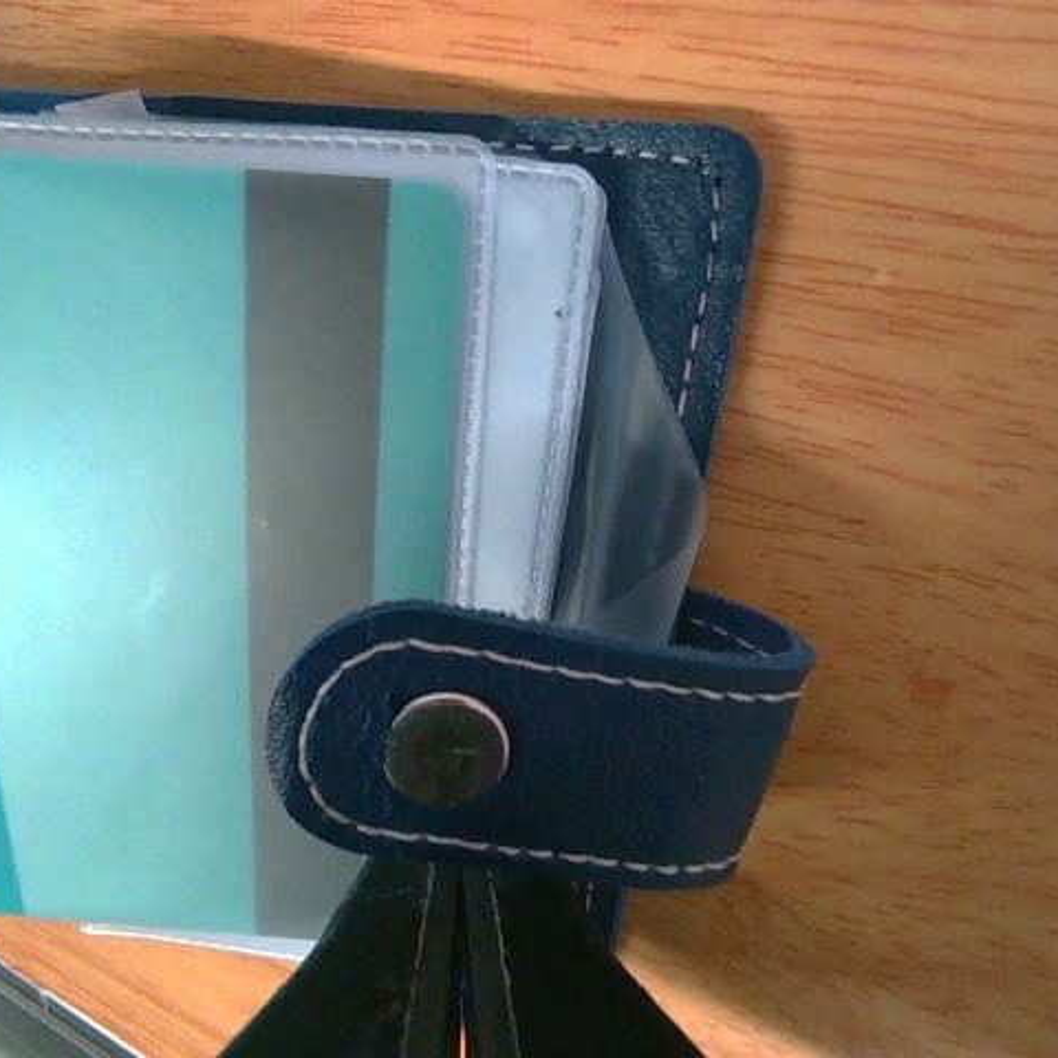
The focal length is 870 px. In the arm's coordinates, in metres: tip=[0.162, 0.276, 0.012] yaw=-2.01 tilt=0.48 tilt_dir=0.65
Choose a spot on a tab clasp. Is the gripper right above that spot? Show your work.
Tab clasp: at (552, 739)
Where the gripper would land: (484, 802)
Error right in the picture ~ 0.017 m
Error up in the picture ~ 0.025 m
Picture right, in the arm's axes = (cos(yaw), sin(yaw)) = (cos(-2.01), sin(-2.01)) = (-0.425, -0.905)
Picture up, in the arm's axes = (-sin(yaw), cos(yaw)) = (0.905, -0.425)
Move = error right * picture right + error up * picture up = 0.017 * (-0.425, -0.905) + 0.025 * (0.905, -0.425) = (0.015, -0.026) m
Goal = tip + move = (0.162, 0.276) + (0.015, -0.026) = (0.177, 0.250) m
Length of the move = sqrt(0.015**2 + (-0.026)**2) = 0.030 m
Lined up (within 0.02 m)? 0.030 >= 0.02, so no
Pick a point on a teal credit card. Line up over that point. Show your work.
Teal credit card: at (89, 441)
Where the gripper would land: (484, 802)
Error right in the picture ~ -0.029 m
Error up in the picture ~ 0.044 m
Picture right, in the arm's axes = (cos(yaw), sin(yaw)) = (cos(-2.01), sin(-2.01)) = (-0.425, -0.905)
Picture up, in the arm's axes = (-sin(yaw), cos(yaw)) = (0.905, -0.425)
Move = error right * picture right + error up * picture up = -0.029 * (-0.425, -0.905) + 0.044 * (0.905, -0.425) = (0.052, 0.008) m
Goal = tip + move = (0.162, 0.276) + (0.052, 0.008) = (0.214, 0.284) m
Length of the move = sqrt(0.052**2 + 0.008**2) = 0.053 m
Lined up to begin with (within 0.02 m)? 0.053 >= 0.02, so no
